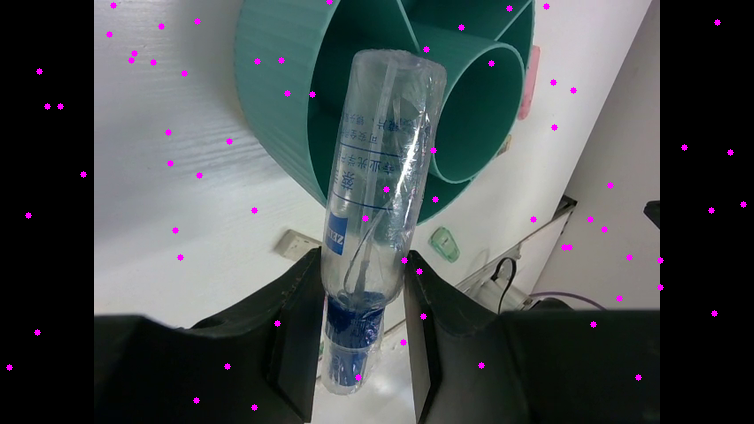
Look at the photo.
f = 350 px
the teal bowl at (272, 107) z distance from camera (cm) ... 14
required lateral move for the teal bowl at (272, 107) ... left
